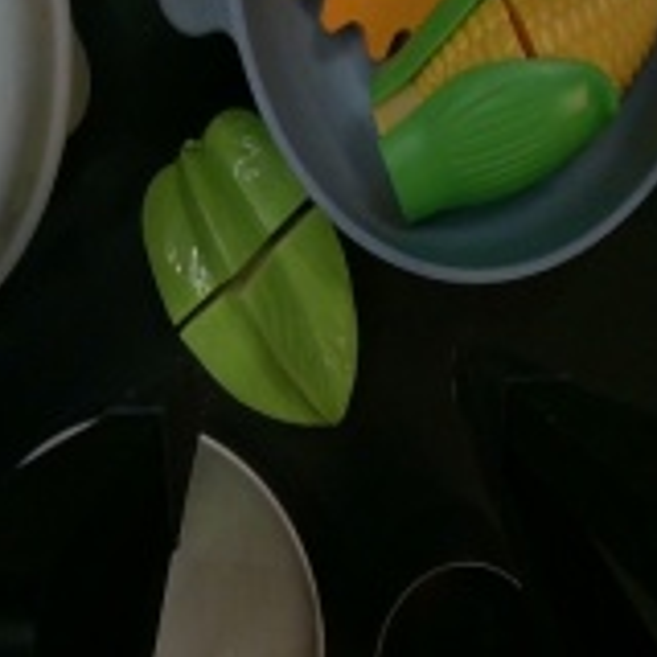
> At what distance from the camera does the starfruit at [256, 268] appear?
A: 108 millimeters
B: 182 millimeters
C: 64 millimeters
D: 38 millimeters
B
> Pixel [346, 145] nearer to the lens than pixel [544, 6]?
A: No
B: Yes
A
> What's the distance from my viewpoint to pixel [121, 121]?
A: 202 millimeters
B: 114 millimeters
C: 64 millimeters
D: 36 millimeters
A
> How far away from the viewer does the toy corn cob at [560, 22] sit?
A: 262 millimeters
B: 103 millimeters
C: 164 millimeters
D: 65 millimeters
C
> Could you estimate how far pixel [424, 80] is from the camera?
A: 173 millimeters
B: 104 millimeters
A
